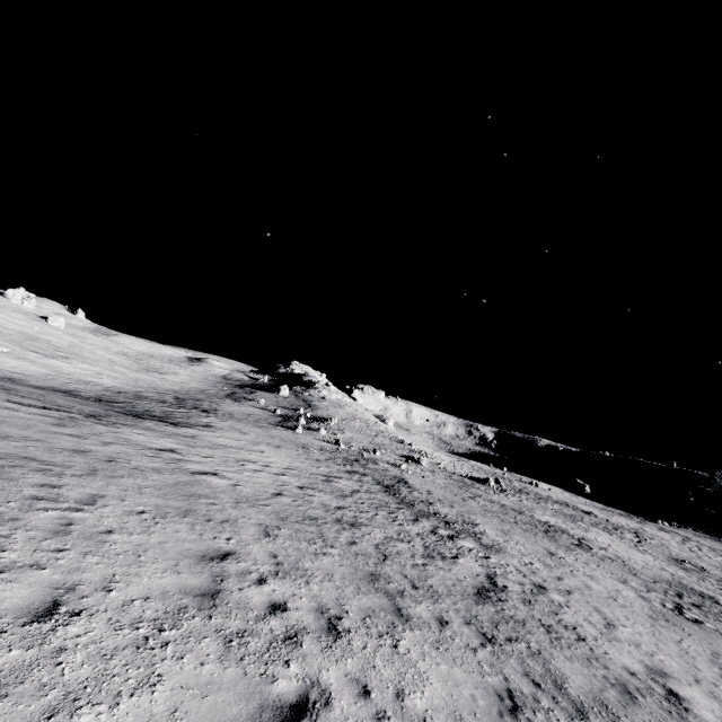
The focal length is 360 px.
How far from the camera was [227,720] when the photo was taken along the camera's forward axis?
3.76m

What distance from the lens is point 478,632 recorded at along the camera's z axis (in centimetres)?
832

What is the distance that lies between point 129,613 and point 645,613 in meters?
19.3

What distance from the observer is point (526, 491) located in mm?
63625

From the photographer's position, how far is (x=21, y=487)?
733 cm

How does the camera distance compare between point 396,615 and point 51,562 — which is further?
point 396,615

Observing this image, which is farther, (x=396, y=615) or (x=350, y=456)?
(x=350, y=456)

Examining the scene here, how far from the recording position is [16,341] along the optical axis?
4769cm

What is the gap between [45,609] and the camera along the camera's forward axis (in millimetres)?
4301

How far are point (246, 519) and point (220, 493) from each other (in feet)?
7.67

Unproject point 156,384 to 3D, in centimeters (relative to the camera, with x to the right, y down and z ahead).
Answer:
(-3733, 422, 6581)

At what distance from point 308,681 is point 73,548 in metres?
4.26

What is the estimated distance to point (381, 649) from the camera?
243 inches

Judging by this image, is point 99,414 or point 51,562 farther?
point 99,414

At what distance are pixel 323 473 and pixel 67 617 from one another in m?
21.2

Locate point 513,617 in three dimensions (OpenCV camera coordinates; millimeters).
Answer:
(4221, 7087, 9969)

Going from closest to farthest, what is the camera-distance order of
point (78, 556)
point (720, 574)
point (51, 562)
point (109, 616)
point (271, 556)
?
point (109, 616)
point (51, 562)
point (78, 556)
point (271, 556)
point (720, 574)

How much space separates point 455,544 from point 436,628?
9.40m

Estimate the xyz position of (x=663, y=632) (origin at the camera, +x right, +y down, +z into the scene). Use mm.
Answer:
(11065, 9911, 13188)

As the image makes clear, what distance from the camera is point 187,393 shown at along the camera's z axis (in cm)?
6725

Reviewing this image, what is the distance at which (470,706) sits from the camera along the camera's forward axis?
215 inches

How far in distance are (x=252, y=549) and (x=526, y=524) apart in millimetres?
28669

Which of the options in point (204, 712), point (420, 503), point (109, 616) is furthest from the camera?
point (420, 503)
